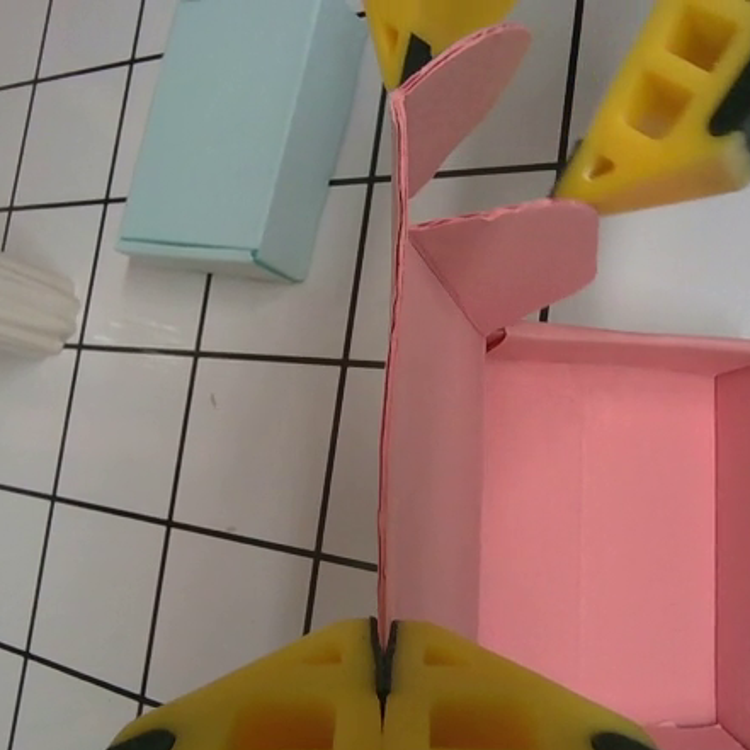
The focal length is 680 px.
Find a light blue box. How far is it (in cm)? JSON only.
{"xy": [254, 94], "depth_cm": 34.7}
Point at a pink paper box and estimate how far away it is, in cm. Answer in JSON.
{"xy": [587, 485], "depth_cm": 25.9}
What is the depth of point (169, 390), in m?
0.401
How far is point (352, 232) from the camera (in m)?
0.359
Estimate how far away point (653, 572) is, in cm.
25.6
